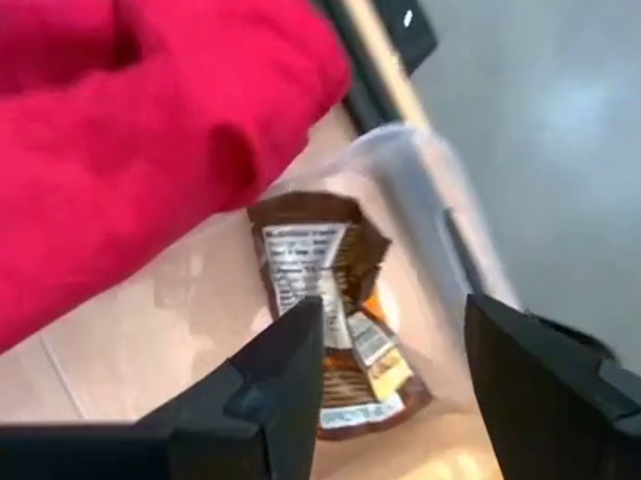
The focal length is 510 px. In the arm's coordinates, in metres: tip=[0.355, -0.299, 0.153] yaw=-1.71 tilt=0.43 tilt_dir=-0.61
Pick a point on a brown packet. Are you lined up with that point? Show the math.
Brown packet: at (322, 246)
Where the gripper would land: (305, 284)
Offset right in the image ~ 0.008 m
Offset up in the image ~ 0.017 m
Image right, in the arm's axes = (cos(yaw), sin(yaw)) = (cos(-1.71), sin(-1.71)) = (-0.139, -0.990)
Image up, in the arm's axes = (-sin(yaw), cos(yaw)) = (0.990, -0.139)
Move = offset right * image right + offset up * image up = 0.008 * (-0.139, -0.990) + 0.017 * (0.990, -0.139) = (0.016, -0.010) m
Target = tip + move = (0.355, -0.299) + (0.016, -0.010) = (0.371, -0.309) m
Length of the move = sqrt(0.016**2 + (-0.010)**2) = 0.019 m
Lined up (within 0.02 m)? 0.019 < 0.02, so yes
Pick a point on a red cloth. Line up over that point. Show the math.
Red cloth: at (72, 121)
Where the gripper would land: (305, 284)
Offset right in the image ~ -0.081 m
Offset up in the image ~ 0.055 m
Image right, in the arm's axes = (cos(yaw), sin(yaw)) = (cos(-1.71), sin(-1.71)) = (-0.139, -0.990)
Image up, in the arm's axes = (-sin(yaw), cos(yaw)) = (0.990, -0.139)
Move = offset right * image right + offset up * image up = -0.081 * (-0.139, -0.990) + 0.055 * (0.990, -0.139) = (0.066, 0.073) m
Target = tip + move = (0.355, -0.299) + (0.066, 0.073) = (0.421, -0.226) m
Length of the move = sqrt(0.066**2 + 0.073**2) = 0.098 m
Already lined up (within 0.02 m)? 0.098 >= 0.02, so no
